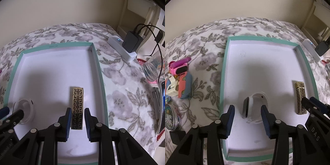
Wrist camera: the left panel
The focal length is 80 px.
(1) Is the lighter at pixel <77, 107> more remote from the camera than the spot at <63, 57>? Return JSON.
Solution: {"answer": false}
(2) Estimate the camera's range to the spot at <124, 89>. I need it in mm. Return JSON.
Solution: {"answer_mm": 178}
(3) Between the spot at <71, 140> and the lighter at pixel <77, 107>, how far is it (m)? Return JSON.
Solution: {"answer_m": 0.069}
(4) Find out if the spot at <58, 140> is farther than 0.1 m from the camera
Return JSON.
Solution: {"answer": false}
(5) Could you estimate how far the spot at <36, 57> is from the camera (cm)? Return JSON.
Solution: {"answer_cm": 20.6}
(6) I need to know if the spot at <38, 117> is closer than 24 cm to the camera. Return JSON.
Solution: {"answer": true}
